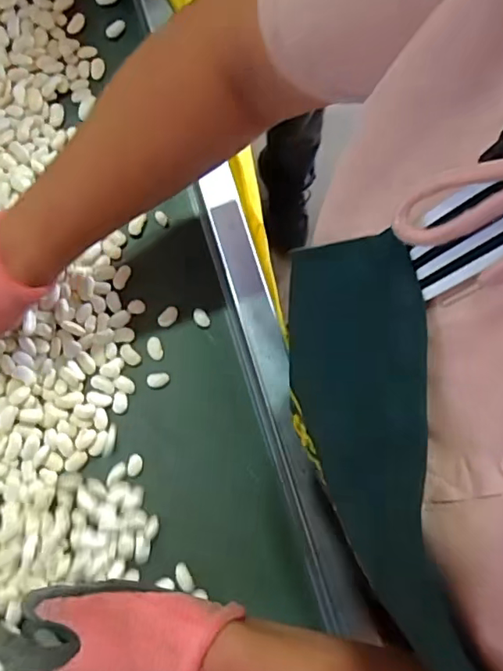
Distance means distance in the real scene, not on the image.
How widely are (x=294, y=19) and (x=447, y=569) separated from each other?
0.257 m

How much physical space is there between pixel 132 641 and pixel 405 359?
0.246 meters

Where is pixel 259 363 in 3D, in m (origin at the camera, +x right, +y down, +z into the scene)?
(0.005, 0.025, 0.481)

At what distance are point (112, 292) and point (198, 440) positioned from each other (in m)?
0.152

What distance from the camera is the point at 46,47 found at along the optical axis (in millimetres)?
523

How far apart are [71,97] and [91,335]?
23.8 cm

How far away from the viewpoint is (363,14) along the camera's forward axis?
262 mm

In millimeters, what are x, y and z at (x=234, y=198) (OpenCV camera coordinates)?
(-17, -126, 514)

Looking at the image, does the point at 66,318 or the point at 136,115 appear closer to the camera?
the point at 136,115

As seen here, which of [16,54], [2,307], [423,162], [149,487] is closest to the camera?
[423,162]

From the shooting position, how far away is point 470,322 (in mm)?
213

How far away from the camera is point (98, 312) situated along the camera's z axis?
0.478 metres

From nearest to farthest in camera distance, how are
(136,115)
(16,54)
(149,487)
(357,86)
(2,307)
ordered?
(357,86), (136,115), (2,307), (149,487), (16,54)

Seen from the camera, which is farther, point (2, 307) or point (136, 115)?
point (2, 307)

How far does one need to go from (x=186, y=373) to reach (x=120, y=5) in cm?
37.8

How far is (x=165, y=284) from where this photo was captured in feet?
1.616

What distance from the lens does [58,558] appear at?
425 mm

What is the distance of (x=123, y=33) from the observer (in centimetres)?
54.1

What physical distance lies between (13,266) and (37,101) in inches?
9.07

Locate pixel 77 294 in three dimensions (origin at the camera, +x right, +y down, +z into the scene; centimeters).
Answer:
(-15.5, -3.7, 47.6)

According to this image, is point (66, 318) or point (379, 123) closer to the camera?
point (379, 123)

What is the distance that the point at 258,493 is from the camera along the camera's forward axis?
455 mm

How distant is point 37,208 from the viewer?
36.2 cm
